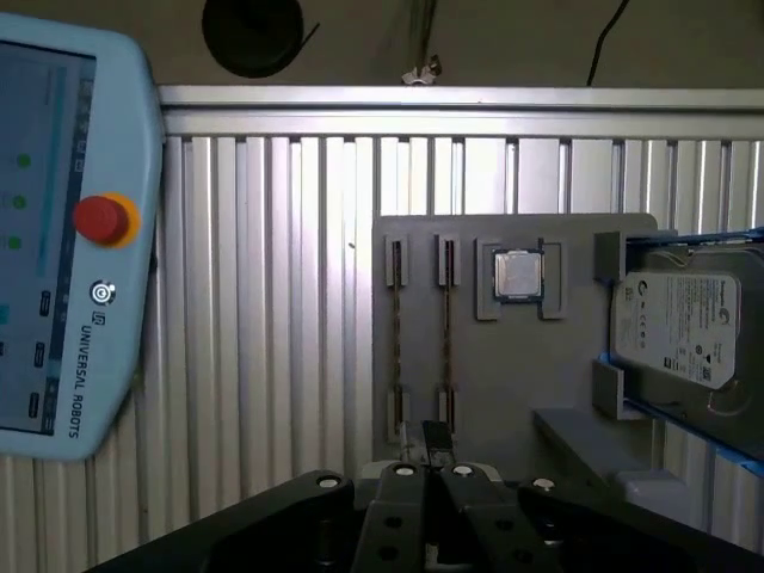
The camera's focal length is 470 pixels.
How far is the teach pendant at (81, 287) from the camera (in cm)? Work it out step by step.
Actual size ≈ 29.0 cm
Edges: (81, 26), (81, 458)
Apparent size = 458 − 26 = 432 px
Depth = focal length × actual size / apparent size = 470 × 29.0 / 432 = 31.6 cm
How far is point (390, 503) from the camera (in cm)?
9.7
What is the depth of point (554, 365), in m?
0.346
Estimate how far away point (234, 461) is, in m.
0.357
